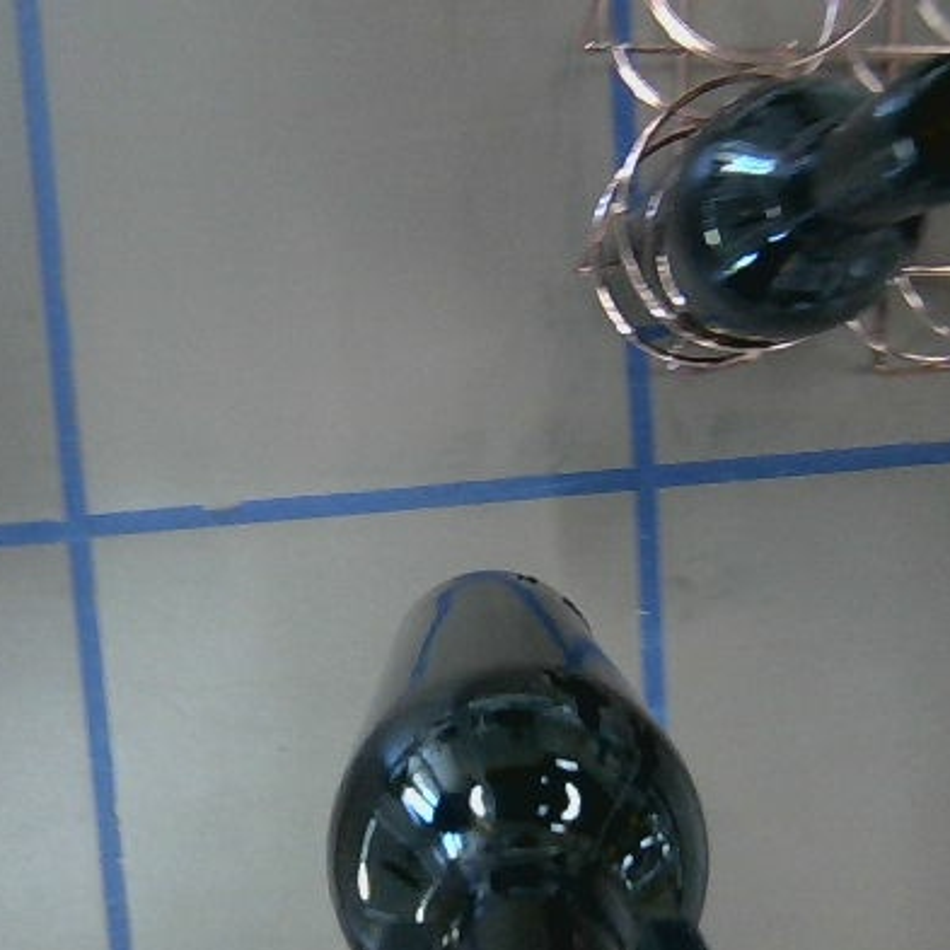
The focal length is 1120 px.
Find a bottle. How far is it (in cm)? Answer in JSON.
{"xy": [794, 204], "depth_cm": 27.7}
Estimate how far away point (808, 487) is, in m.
0.482
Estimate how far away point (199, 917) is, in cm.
50.2
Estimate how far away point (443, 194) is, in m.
0.467
